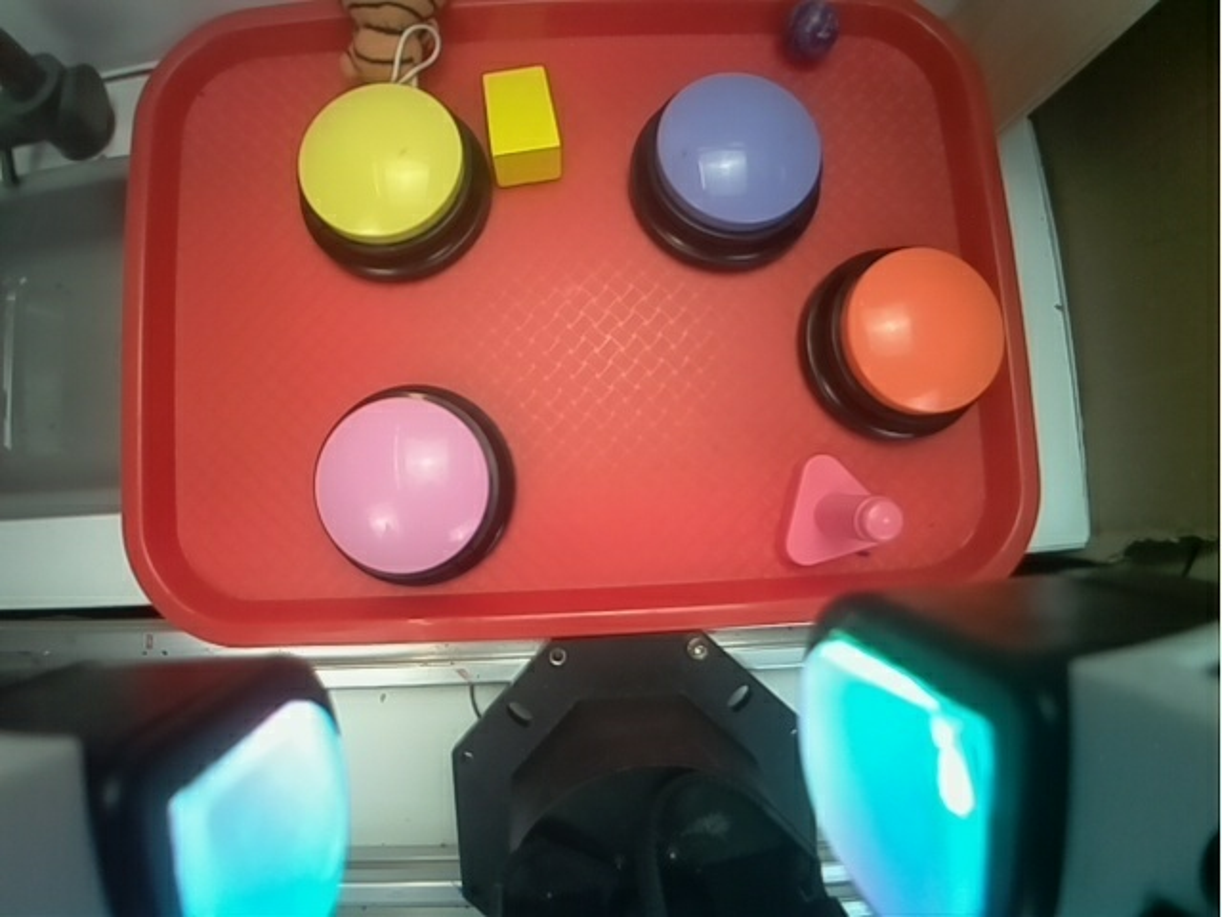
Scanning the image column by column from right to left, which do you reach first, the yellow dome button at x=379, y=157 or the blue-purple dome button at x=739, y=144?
the blue-purple dome button
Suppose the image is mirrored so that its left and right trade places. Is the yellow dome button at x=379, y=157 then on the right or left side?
right
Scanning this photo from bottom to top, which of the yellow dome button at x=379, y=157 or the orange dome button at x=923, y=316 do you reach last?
the yellow dome button
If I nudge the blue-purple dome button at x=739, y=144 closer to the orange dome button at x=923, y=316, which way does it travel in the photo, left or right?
right
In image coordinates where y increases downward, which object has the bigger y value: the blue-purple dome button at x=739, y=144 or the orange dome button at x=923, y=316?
the orange dome button
